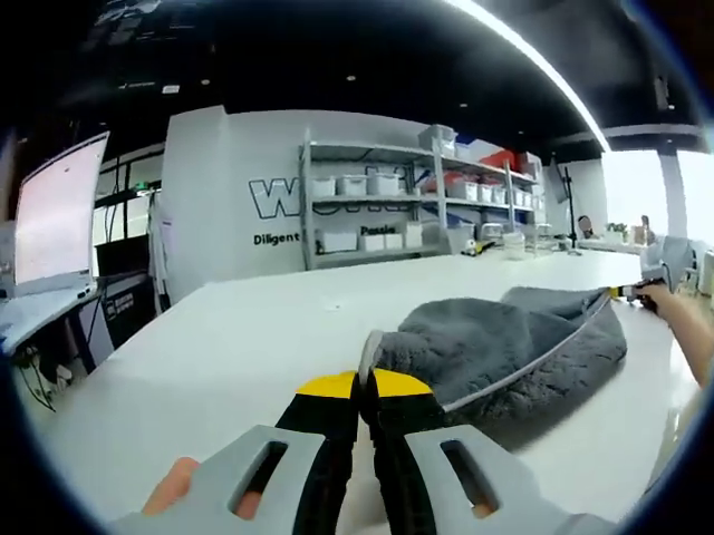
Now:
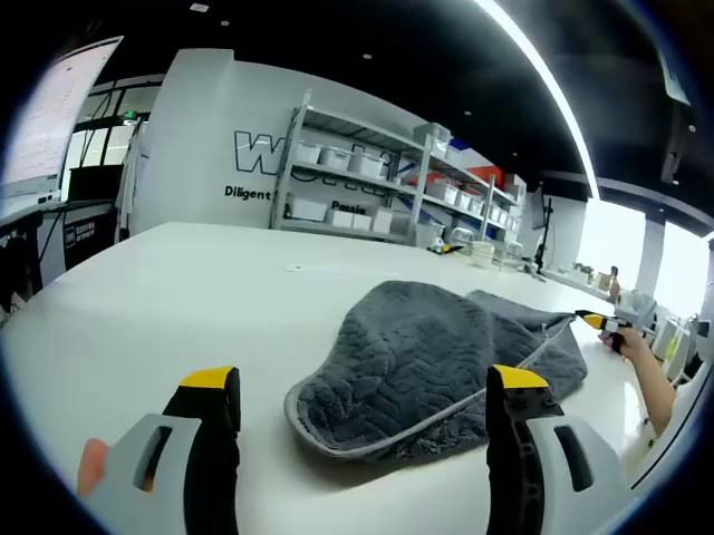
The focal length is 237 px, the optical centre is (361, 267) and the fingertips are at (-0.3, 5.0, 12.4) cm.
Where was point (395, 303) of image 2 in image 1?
[435, 322]
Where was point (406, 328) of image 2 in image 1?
[448, 342]
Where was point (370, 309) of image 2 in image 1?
[412, 331]
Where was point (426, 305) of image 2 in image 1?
[464, 318]
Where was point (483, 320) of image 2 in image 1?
[519, 317]
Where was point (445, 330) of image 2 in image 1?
[482, 338]
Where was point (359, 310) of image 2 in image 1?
[399, 337]
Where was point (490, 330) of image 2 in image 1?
[525, 328]
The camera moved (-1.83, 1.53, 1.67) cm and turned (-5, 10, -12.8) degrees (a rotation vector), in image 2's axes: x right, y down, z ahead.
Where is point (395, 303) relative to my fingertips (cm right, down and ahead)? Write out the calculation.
In image 1: (435, 322)
Lens distortion: too large to triangulate
Estimated depth ≈ 32.4 cm
Right of the camera ≈ 4.7 cm
Down from the camera ≈ 5.1 cm
Offset = (right, down, depth) − fingertips = (4.7, 5.1, 32.4) − (-0.3, 5.0, 12.4) = (5.0, 0.1, 20.0) cm
Between the fingers? no
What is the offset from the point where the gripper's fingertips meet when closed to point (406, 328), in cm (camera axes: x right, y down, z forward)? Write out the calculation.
In image 1: (448, 342)
Lens distortion: too large to triangulate
Estimated depth ≈ 25.2 cm
Right of the camera ≈ 4.9 cm
Down from the camera ≈ 6.7 cm
Offset = (right, down, depth) − fingertips = (4.9, 6.7, 25.2) − (-0.3, 5.0, 12.4) = (5.2, 1.7, 12.8) cm
Between the fingers? no
